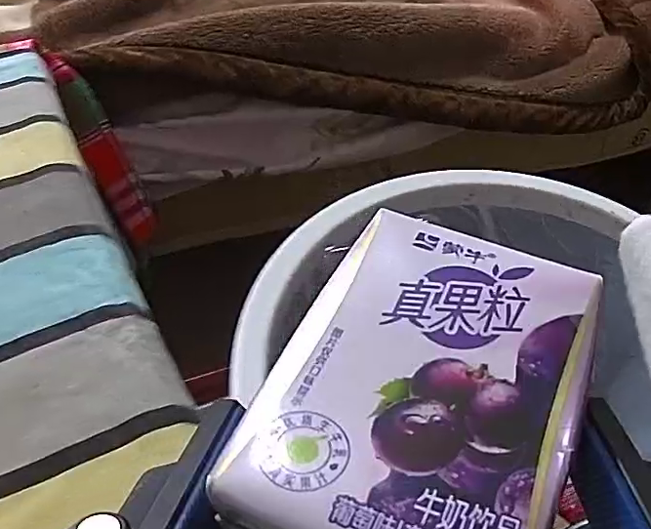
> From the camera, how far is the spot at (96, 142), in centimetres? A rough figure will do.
44
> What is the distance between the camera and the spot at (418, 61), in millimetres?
538
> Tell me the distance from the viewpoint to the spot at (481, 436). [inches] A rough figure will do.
3
